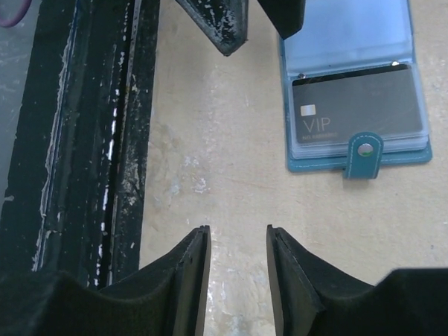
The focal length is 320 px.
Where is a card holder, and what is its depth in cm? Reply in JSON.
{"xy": [354, 106], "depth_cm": 24.0}
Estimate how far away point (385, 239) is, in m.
0.23
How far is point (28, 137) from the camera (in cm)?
31.9
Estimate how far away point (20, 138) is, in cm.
32.1
